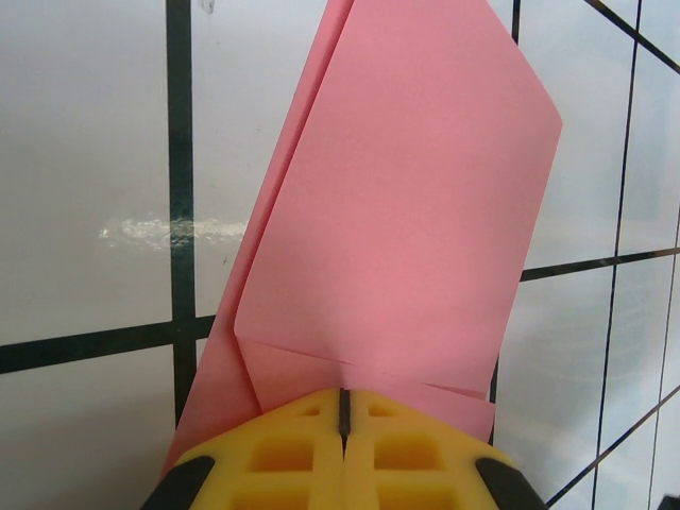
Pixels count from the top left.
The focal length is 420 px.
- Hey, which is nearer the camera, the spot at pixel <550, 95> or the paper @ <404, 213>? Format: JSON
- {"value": "paper @ <404, 213>"}
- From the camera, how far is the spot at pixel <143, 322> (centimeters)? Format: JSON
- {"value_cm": 6.8}
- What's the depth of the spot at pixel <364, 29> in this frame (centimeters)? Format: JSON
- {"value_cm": 9.0}
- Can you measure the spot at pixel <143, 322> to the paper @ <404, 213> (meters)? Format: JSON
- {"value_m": 0.063}
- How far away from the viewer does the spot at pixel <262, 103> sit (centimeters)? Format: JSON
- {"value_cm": 7.7}
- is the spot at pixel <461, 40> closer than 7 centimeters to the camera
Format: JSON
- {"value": false}
